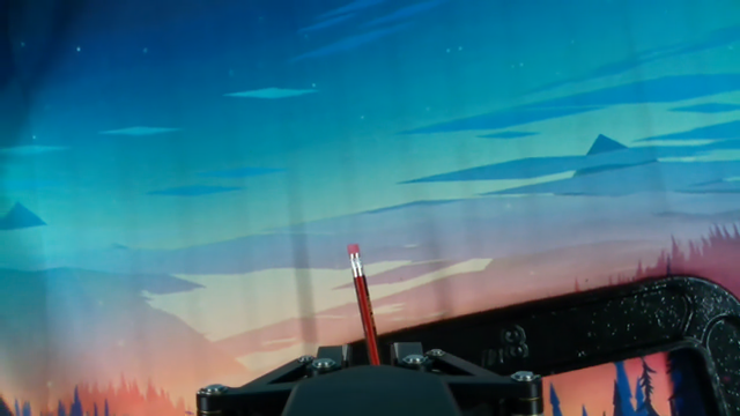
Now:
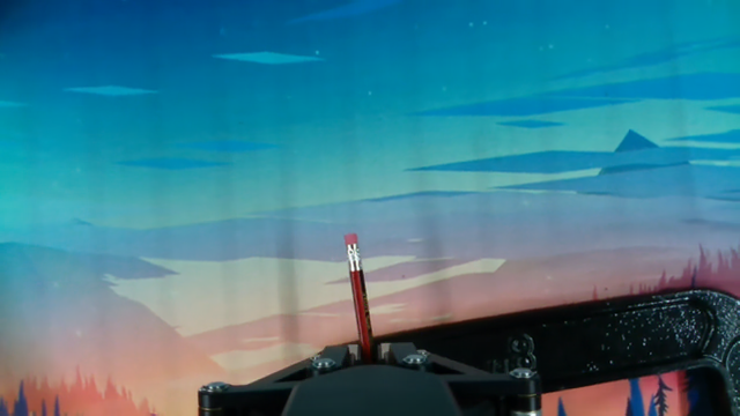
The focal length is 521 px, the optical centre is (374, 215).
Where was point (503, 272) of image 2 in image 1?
[491, 270]
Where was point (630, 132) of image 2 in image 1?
[600, 136]
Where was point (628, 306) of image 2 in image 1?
[610, 295]
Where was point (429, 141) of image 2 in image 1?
[417, 156]
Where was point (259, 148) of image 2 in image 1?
[268, 172]
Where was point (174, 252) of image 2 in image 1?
[199, 268]
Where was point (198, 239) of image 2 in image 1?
[219, 256]
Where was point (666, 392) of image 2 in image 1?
[651, 374]
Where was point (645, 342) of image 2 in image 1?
[629, 327]
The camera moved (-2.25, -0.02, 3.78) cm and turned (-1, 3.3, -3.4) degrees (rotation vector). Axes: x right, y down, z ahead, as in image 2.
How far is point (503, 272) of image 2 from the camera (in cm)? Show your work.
Match in image 1: (491, 270)
Lens distortion: small
With the camera's turn undone = (491, 270) rotated by (1, -3.3, 3.4) degrees = (457, 266)
Parallax in x = 457 - 503 = -46 px
Pixels from centre = 457 - 374 = 83 px
Depth = (focal length × move right - pixels from centre × move ahead) / parallax = (521 × (-2.25) - 83 × 3.78) / (-46) = (-1172.25 - 313.74) / (-46) = -1485.99 / (-46) = 32.3 cm
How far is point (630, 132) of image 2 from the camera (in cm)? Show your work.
Match in image 1: (600, 136)
Lens distortion: small
With the camera's turn undone = (600, 136) rotated by (1, -3.3, 3.4) degrees = (570, 141)
Parallax in x = 570 - 630 = -60 px
Pixels from centre = 570 - 374 = 196 px
Depth = (focal length × move right - pixels from centre × move ahead) / parallax = (521 × (-2.25) - 196 × 3.78) / (-60) = (-1172.25 - 740.88) / (-60) = -1913.13 / (-60) = 31.9 cm
